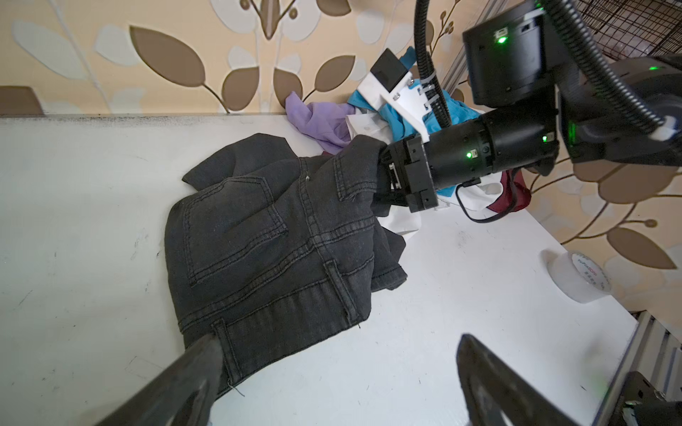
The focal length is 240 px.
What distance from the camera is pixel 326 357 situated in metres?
0.29

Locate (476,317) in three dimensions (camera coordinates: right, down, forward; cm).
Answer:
(22.1, 16.0, 38.4)

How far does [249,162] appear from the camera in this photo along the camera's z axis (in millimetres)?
401

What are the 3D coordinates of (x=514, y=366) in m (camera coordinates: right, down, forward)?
(0.259, 0.215, 0.353)

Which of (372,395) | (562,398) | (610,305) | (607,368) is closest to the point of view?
(372,395)

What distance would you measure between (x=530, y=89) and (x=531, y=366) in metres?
0.38

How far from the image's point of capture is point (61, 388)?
20.9 centimetres

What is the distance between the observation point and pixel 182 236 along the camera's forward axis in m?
0.29

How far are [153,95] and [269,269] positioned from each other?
1.333 ft

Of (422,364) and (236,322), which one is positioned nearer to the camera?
(236,322)

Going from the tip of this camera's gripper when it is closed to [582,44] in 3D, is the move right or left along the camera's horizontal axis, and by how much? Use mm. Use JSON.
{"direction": "right", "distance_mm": 135}

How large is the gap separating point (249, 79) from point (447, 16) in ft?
1.64

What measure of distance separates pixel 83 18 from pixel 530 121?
22.05 inches

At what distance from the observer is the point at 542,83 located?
0.606 ft

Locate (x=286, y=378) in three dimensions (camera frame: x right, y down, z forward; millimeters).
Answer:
(-59, 172, 262)

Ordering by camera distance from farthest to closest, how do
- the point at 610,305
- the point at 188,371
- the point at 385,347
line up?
the point at 610,305
the point at 385,347
the point at 188,371

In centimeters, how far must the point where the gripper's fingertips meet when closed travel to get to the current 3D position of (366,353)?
24.2

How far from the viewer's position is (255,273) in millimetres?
259

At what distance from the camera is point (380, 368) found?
0.30 meters

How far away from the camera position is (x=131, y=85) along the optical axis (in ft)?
1.33

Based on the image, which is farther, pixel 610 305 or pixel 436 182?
pixel 610 305

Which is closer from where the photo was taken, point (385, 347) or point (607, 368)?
point (385, 347)

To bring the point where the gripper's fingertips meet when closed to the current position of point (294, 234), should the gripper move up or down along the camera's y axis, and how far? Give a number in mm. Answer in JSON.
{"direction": "up", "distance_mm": 28}

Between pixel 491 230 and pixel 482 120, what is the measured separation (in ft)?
1.24

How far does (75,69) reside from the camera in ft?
1.18

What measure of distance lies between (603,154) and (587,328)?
42.7 centimetres

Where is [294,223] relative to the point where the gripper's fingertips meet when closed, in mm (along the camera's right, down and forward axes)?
(-48, -39, 163)
